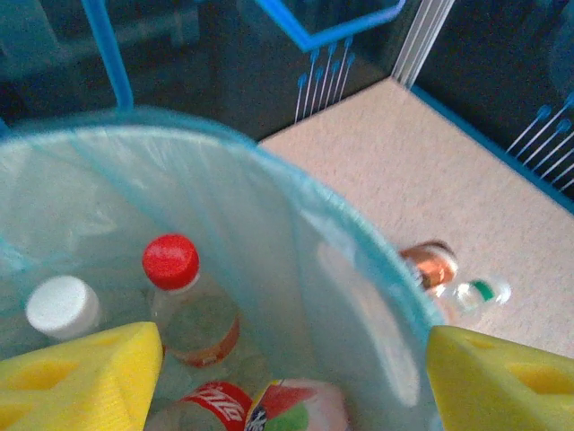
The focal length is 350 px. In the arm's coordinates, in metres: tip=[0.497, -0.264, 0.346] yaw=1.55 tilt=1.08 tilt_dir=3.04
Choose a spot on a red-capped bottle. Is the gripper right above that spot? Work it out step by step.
Red-capped bottle: pixel (185, 301)
Where the gripper would land: (261, 399)
Error right in the picture ≈ -0.050 m
Error up in the picture ≈ 0.053 m
Picture right, in the arm's axes = (cos(yaw), sin(yaw)) = (cos(1.55), sin(1.55)) = (0.021, 1.000)
Picture up, in the arm's axes = (-sin(yaw), cos(yaw)) = (-1.000, 0.021)
Move = error right * picture right + error up * picture up = -0.050 * (0.021, 1.000) + 0.053 * (-1.000, 0.021) = (-0.054, -0.049) m
Goal = tip + move = (0.497, -0.264) + (-0.054, -0.049) = (0.443, -0.313) m
Distance to move = sqrt((-0.054)^2 + (-0.049)^2) = 0.073 m
Lined up (within 0.02 m)? 0.073 >= 0.02, so no
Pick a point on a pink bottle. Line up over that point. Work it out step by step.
Pink bottle: pixel (314, 409)
Where the gripper would land: (261, 399)
Error right in the picture ≈ 0.028 m
Error up in the picture ≈ -0.005 m
Picture right, in the arm's axes = (cos(yaw), sin(yaw)) = (cos(1.55), sin(1.55)) = (0.021, 1.000)
Picture up, in the arm's axes = (-sin(yaw), cos(yaw)) = (-1.000, 0.021)
Move = error right * picture right + error up * picture up = 0.028 * (0.021, 1.000) + (-0.005) * (-1.000, 0.021) = (0.006, 0.028) m
Goal = tip + move = (0.497, -0.264) + (0.006, 0.028) = (0.503, -0.236) m
Distance to move = sqrt(0.006^2 + 0.028^2) = 0.029 m
Lined up already (within 0.02 m)? 0.029 >= 0.02, so no
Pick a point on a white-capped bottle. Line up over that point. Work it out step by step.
White-capped bottle: pixel (61, 306)
Where the gripper would land: (261, 399)
Error right in the picture ≈ -0.112 m
Error up in the picture ≈ 0.039 m
Picture right, in the arm's axes = (cos(yaw), sin(yaw)) = (cos(1.55), sin(1.55)) = (0.021, 1.000)
Picture up, in the arm's axes = (-sin(yaw), cos(yaw)) = (-1.000, 0.021)
Move = error right * picture right + error up * picture up = -0.112 * (0.021, 1.000) + 0.039 * (-1.000, 0.021) = (-0.041, -0.111) m
Goal = tip + move = (0.497, -0.264) + (-0.041, -0.111) = (0.456, -0.375) m
Distance to move = sqrt((-0.041)^2 + (-0.111)^2) = 0.118 m
Lined up already (within 0.02 m)? 0.118 >= 0.02, so no
